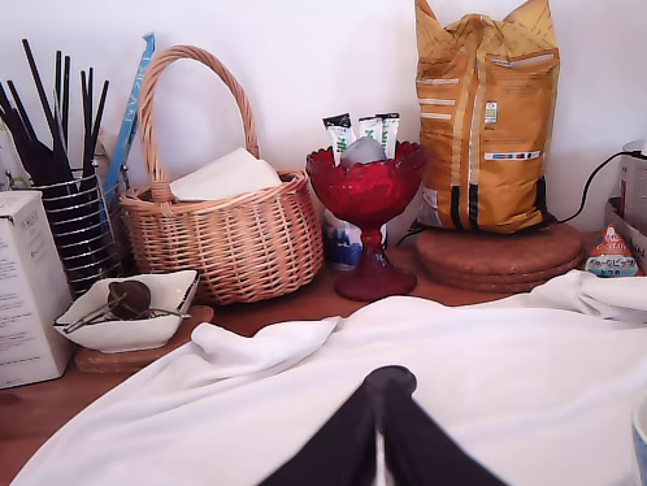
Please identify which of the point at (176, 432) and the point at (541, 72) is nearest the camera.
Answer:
The point at (176, 432).
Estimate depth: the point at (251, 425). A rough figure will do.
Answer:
41cm.
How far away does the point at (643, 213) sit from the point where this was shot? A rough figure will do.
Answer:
59cm.
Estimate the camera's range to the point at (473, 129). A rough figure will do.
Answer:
63cm.
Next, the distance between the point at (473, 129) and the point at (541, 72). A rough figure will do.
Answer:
9cm.
